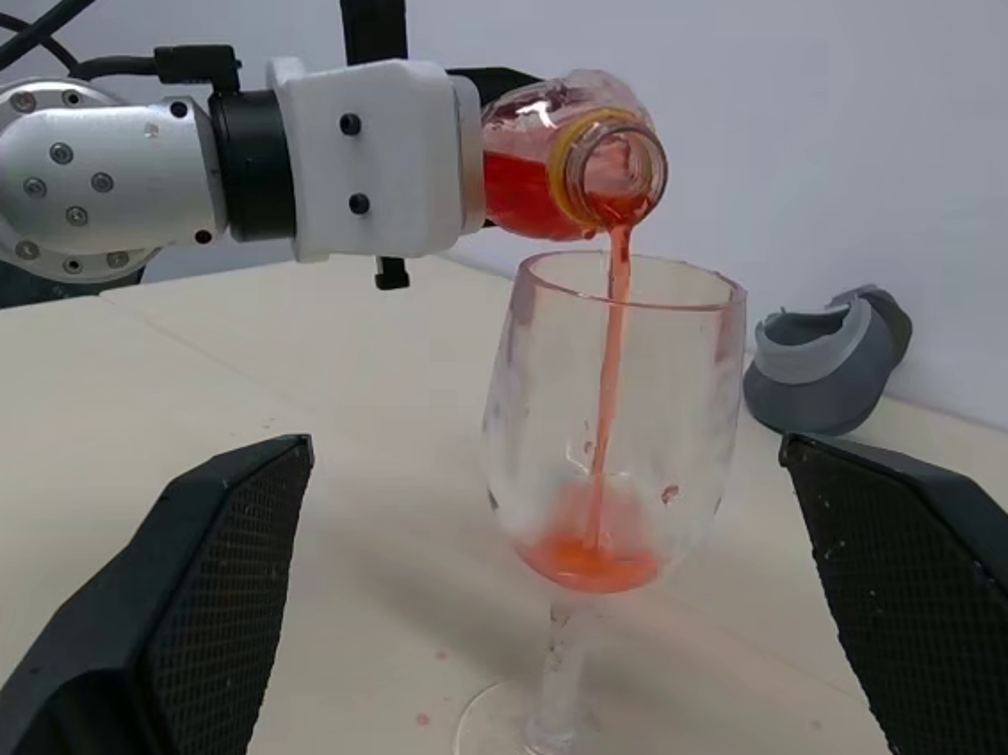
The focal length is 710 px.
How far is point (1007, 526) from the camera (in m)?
0.068
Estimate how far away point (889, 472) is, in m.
0.077
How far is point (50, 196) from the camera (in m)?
0.189
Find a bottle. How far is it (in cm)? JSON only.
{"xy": [576, 166], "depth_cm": 19.6}
